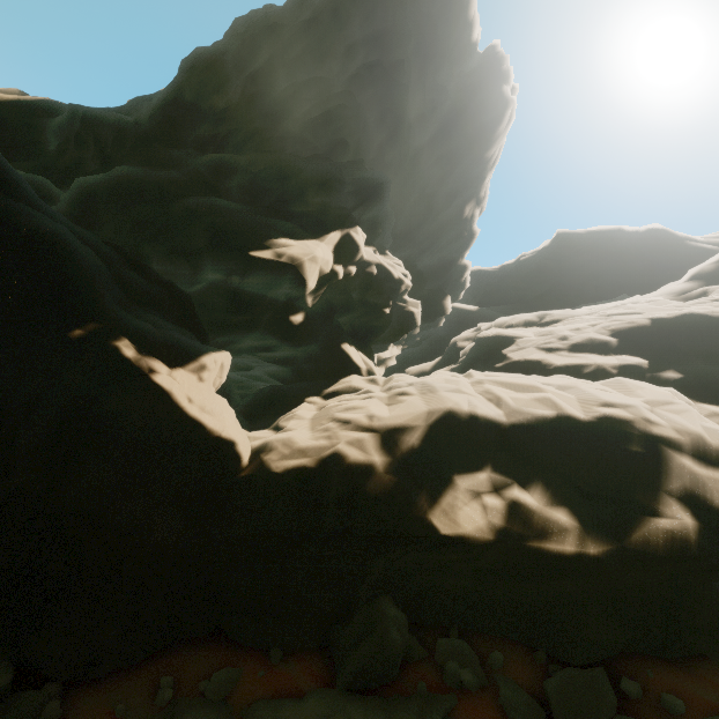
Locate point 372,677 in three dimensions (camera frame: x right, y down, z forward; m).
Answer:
(0.24, 5.67, 6.62)

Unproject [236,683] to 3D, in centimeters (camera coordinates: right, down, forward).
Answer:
(-231, 609, 697)

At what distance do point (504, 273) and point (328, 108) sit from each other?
37.8 meters

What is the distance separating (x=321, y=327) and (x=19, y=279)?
846 centimetres

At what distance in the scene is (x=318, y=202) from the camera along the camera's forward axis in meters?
14.3

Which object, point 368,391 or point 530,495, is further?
point 368,391

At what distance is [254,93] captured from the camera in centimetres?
1760

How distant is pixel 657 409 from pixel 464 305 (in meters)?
32.5

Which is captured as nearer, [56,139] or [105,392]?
[105,392]

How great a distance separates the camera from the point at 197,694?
6.79 metres

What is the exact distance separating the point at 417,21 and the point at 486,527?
24.8 metres

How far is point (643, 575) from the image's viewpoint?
275 inches

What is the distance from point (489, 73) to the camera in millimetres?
23067

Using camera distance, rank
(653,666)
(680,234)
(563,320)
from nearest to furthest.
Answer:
(653,666) < (563,320) < (680,234)

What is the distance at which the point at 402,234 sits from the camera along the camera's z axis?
26.0m

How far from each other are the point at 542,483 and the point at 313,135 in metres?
16.6

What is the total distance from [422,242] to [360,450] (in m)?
22.8

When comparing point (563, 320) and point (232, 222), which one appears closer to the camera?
point (232, 222)

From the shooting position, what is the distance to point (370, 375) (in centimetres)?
1412

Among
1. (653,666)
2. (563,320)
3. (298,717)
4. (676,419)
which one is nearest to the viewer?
(298,717)

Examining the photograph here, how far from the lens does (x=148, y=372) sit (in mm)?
7297

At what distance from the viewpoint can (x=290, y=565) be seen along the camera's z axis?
7.65 meters

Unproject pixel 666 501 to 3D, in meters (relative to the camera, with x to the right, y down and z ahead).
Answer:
(6.07, 2.80, 7.37)
